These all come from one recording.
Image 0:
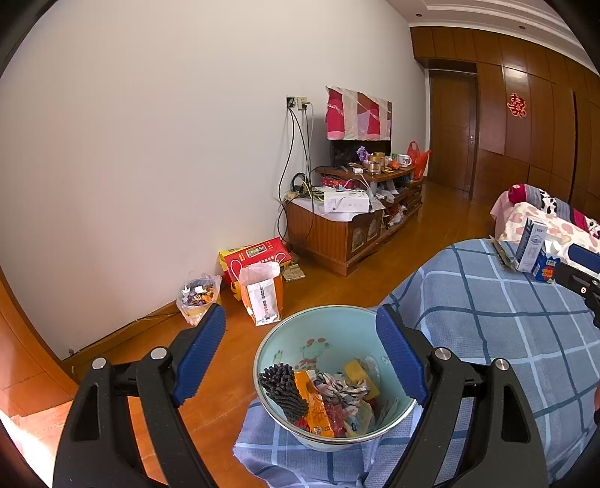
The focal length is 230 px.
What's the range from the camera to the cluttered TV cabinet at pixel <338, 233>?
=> 1.290 metres
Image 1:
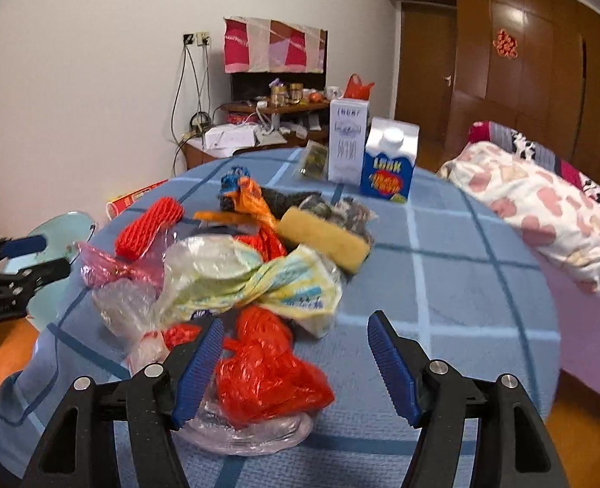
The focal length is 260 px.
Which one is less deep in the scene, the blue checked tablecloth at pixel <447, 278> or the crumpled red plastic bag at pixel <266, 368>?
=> The crumpled red plastic bag
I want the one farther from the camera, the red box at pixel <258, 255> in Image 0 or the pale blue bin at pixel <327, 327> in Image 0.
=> The red box
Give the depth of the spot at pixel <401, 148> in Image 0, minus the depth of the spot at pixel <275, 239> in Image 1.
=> 2.408 metres
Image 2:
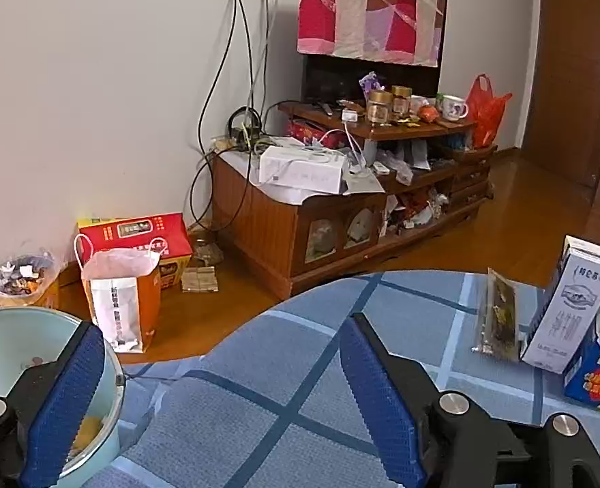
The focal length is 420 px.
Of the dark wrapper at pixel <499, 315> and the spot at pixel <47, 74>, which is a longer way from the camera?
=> The spot at pixel <47, 74>
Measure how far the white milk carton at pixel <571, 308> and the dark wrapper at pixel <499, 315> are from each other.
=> 0.095 metres
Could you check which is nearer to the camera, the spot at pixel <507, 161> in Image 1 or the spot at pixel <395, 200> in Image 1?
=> The spot at pixel <395, 200> in Image 1
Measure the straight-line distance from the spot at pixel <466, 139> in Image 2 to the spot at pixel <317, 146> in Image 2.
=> 0.878 metres
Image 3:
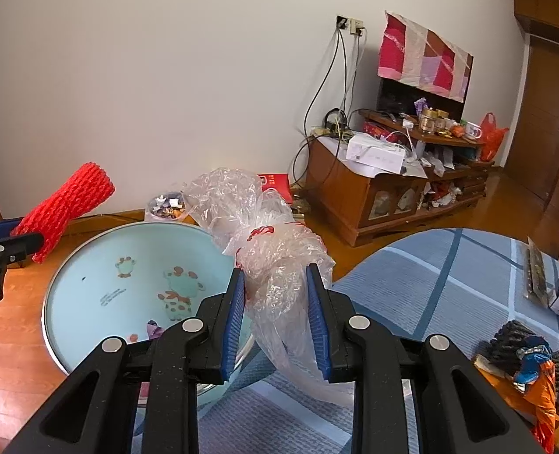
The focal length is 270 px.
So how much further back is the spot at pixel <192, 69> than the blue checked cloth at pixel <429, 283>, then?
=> 0.722 metres
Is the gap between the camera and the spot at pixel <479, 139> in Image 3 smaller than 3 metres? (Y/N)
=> Y
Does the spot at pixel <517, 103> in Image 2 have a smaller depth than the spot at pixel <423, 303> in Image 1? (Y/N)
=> N
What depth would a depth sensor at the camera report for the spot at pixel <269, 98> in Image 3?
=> 1.186 metres
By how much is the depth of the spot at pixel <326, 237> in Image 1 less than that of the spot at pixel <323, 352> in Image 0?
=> 0.174 metres
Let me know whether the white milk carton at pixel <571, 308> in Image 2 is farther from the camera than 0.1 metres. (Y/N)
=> Y
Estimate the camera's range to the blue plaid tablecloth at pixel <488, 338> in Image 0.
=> 0.244 metres
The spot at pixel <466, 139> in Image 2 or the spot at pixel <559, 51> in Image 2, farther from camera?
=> The spot at pixel <559, 51> in Image 2
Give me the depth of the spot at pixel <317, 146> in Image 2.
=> 1.431 metres
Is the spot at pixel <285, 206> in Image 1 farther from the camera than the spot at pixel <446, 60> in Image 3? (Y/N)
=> N
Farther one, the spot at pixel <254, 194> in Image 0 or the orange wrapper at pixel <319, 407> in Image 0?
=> The spot at pixel <254, 194> in Image 0
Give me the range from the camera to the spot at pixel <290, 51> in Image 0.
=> 1.106 metres
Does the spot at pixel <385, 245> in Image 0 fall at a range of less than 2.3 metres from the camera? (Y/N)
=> Y
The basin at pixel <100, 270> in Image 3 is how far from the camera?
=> 0.278 metres
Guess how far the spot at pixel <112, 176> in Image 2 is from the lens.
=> 1.298 metres
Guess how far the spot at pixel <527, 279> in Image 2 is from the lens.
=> 1.750 metres
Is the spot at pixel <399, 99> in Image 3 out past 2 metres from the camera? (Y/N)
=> N
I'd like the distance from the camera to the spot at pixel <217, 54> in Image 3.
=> 0.976 metres
